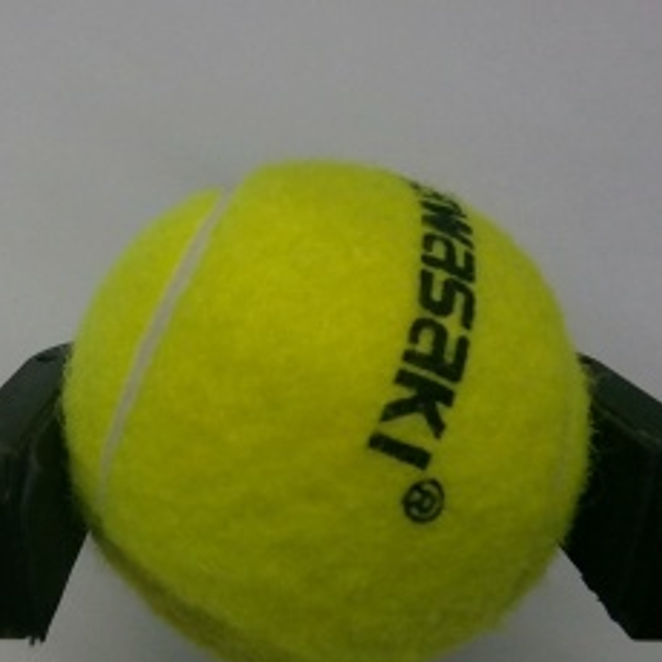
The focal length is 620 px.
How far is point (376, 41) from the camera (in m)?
0.187
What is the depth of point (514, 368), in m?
0.064
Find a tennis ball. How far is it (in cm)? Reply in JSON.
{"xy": [325, 399], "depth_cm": 6.0}
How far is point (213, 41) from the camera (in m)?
0.187
